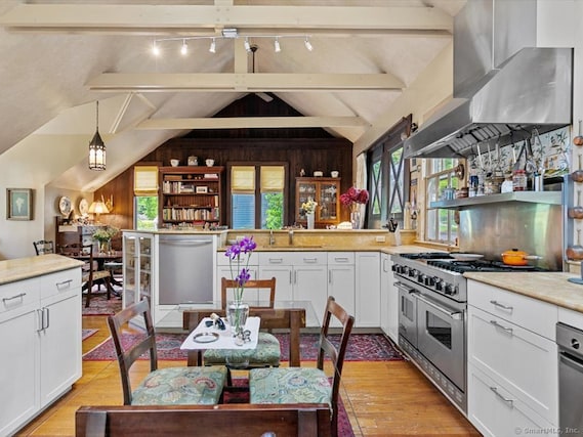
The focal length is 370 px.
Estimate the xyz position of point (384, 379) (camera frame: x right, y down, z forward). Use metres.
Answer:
(0.71, 1.24, 2.90)

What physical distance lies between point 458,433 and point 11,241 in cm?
789

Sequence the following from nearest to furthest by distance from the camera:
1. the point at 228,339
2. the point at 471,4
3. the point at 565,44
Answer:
1. the point at 228,339
2. the point at 565,44
3. the point at 471,4

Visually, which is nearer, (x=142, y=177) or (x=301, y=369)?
(x=301, y=369)

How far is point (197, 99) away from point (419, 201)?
16.6ft

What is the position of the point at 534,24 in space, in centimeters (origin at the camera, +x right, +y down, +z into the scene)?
(141, -114, 223)

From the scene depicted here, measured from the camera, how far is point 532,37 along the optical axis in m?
2.23

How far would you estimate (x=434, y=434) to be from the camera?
85.0 inches

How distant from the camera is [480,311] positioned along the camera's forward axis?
6.71ft

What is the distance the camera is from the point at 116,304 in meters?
5.29

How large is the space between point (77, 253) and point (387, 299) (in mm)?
5374

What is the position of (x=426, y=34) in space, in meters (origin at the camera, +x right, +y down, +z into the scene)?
(1.23, -1.68, 3.45)

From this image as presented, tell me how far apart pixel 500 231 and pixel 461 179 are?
2.39ft

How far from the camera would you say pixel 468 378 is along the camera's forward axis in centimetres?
215

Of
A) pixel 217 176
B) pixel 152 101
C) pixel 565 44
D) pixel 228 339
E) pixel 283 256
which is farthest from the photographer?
pixel 217 176

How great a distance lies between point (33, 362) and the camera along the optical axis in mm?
2082

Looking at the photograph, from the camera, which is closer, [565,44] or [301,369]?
[301,369]

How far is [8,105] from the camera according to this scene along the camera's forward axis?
3.99 meters

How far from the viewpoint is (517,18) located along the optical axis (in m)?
2.34

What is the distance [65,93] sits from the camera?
445 cm

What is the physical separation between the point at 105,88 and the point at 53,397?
12.5ft

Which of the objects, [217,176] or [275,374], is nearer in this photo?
[275,374]

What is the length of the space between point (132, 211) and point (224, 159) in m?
2.48
